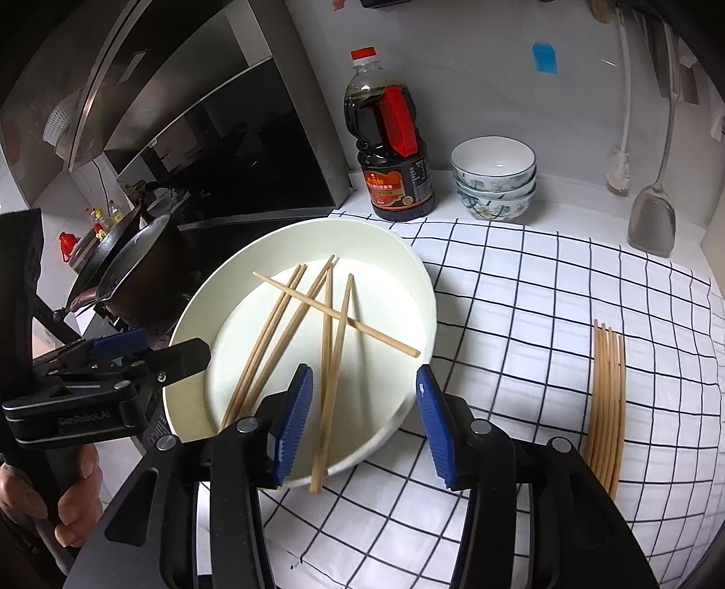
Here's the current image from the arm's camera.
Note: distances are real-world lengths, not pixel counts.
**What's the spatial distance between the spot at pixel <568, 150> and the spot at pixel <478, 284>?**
27.0 centimetres

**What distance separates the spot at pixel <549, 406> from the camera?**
19.8 centimetres

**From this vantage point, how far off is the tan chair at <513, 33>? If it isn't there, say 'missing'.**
missing

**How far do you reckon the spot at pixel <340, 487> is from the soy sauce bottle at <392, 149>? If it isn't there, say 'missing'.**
38.6 centimetres

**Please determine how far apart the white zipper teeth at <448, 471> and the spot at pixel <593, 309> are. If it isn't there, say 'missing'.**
missing

